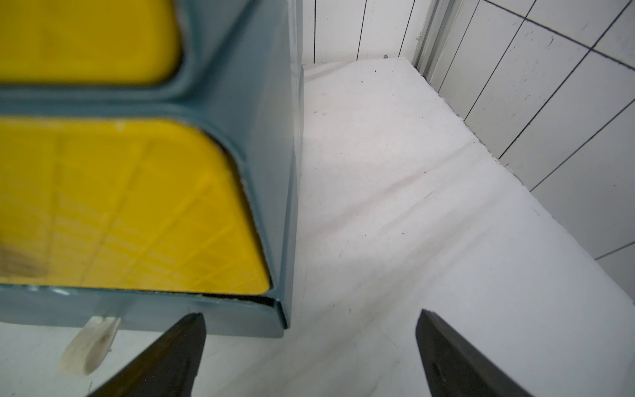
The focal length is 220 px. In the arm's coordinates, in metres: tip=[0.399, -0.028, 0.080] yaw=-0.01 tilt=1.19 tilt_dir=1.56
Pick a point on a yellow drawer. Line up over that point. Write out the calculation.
Yellow drawer: at (124, 210)
Where the gripper would land: (310, 353)
Error right in the image ~ -0.044 m
Error up in the image ~ 0.006 m
Image right, in the arm's axes = (cos(yaw), sin(yaw)) = (cos(-0.01), sin(-0.01)) = (1.000, -0.010)
Image up, in the arm's axes = (-sin(yaw), cos(yaw)) = (0.010, 1.000)
Move = error right * image right + error up * image up = -0.044 * (1.000, -0.010) + 0.006 * (0.010, 1.000) = (-0.044, 0.006) m
New position = tip + move = (0.399, -0.028) + (-0.044, 0.006) = (0.355, -0.022) m
Distance to move = sqrt((-0.044)**2 + 0.006**2) = 0.044 m
Lined up already (within 0.02 m)? 0.044 >= 0.02, so no
